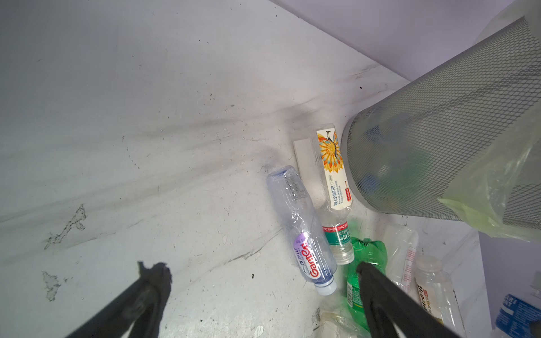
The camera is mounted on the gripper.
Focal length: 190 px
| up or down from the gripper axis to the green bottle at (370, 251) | down |
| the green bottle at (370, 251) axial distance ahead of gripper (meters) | 0.156 |
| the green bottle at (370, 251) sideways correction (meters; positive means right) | 0.171 |
